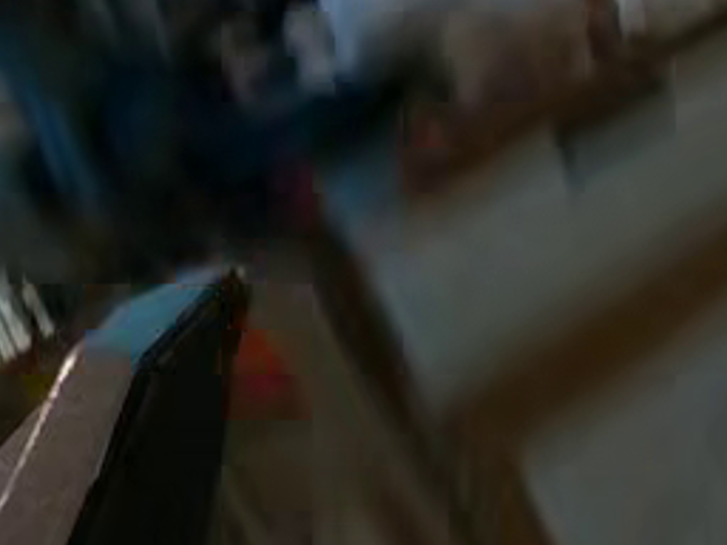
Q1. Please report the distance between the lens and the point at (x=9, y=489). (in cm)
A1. Close to 7.7 centimetres.

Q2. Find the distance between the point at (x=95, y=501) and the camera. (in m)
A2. 0.075 metres or so.

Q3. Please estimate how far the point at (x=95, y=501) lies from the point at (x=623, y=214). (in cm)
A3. roughly 19.8 centimetres

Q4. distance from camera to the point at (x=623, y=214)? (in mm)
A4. Roughly 256 millimetres.

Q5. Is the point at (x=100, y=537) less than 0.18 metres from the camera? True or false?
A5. true

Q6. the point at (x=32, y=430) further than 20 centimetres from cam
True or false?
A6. false

